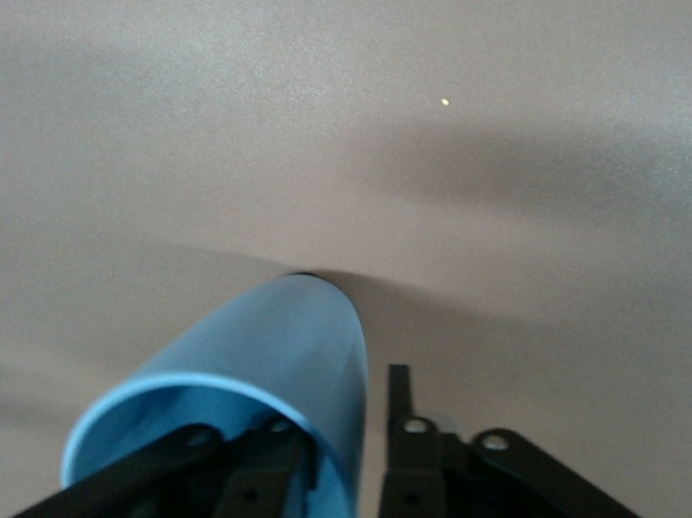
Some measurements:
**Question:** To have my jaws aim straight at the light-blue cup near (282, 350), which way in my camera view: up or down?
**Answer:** Up.

